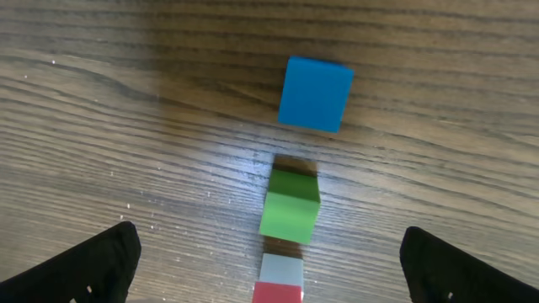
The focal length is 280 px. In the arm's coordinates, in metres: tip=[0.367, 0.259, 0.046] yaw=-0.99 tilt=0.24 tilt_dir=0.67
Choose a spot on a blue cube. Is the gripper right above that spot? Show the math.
Blue cube: pixel (317, 80)
Going straight down, the gripper lands at: (278, 187)
Error right in the image ≈ 0.017 m
Error up in the image ≈ 0.050 m
Image right, in the arm's axes = (cos(yaw), sin(yaw)) = (cos(-0.99), sin(-0.99)) = (0.549, -0.836)
Image up, in the arm's axes = (-sin(yaw), cos(yaw)) = (0.836, 0.549)
Move = error right × image right + error up × image up = 0.017 × (0.549, -0.836) + 0.050 × (0.836, 0.549) = (0.051, 0.013) m
Target = tip + move = (0.367, 0.259) + (0.051, 0.013) = (0.418, 0.272) m
Length of the move = √(0.051² + 0.013²) = 0.053 m
Lined up (within 0.02 m)? 0.053 ≥ 0.02, so no
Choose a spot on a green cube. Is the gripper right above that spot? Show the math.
Green cube: pixel (292, 196)
Going straight down, the gripper lands at: (278, 187)
Error right in the image ≈ 0.007 m
Error up in the image ≈ -0.004 m
Image right, in the arm's axes = (cos(yaw), sin(yaw)) = (cos(-0.99), sin(-0.99)) = (0.549, -0.836)
Image up, in the arm's axes = (-sin(yaw), cos(yaw)) = (0.836, 0.549)
Move = error right × image right + error up × image up = 0.007 × (0.549, -0.836) + (-0.004) × (0.836, 0.549) = (0.000, -0.008) m
Target = tip + move = (0.367, 0.259) + (0.000, -0.008) = (0.367, 0.251) m
Length of the move = √(0.000² + (-0.008)²) = 0.008 m
Lined up (within 0.02 m)? 0.008 < 0.02, so yes
